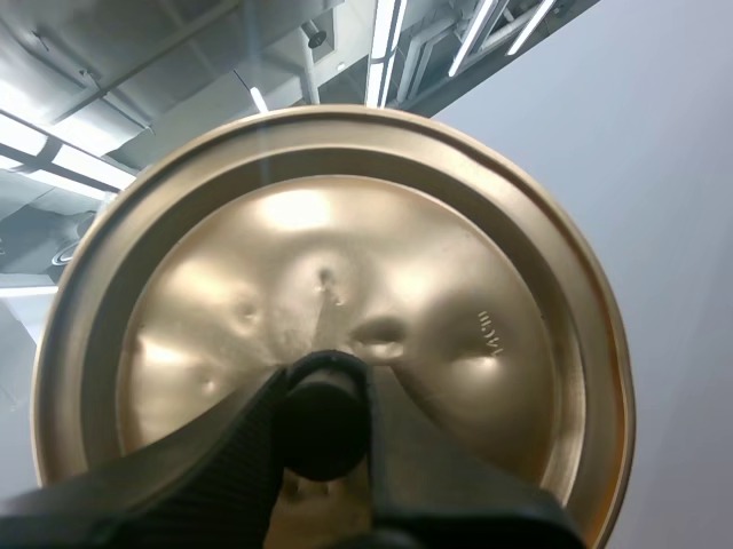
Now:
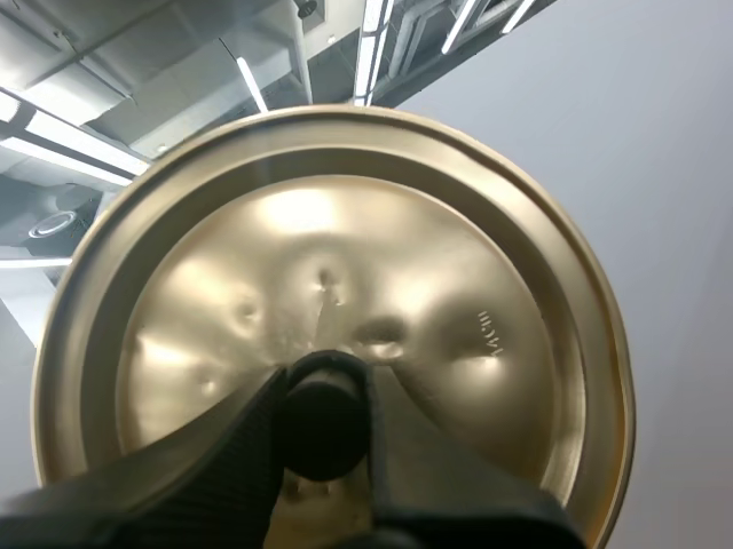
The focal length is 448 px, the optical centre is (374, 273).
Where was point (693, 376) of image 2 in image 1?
[703, 389]
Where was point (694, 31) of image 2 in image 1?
[686, 57]
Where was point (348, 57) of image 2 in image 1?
[358, 83]
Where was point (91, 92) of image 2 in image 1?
[112, 124]
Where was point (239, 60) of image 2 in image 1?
[253, 89]
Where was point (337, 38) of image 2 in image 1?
[346, 65]
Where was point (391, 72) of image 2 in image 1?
[399, 96]
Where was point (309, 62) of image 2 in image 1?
[320, 89]
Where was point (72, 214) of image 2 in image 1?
hidden
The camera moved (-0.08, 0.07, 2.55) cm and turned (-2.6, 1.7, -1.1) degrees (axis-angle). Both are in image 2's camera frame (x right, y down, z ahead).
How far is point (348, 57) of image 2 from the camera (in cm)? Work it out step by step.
In image 1: (358, 83)
Lens distortion: small
Without the rotation = (358, 83) rotated by (2.6, -1.7, 1.1) degrees = (348, 58)
Shift in y = 58 - 57 = 1 px, too small to triangulate
Depth by eye ≈ 338.4 cm
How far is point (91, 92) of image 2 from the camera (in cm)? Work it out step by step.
In image 1: (112, 124)
Lens distortion: small
Without the rotation = (112, 124) rotated by (2.6, -1.7, 1.1) degrees = (92, 93)
Shift in x = 92 - 91 = 1 px, too small to triangulate
Depth by eye ≈ 254.4 cm
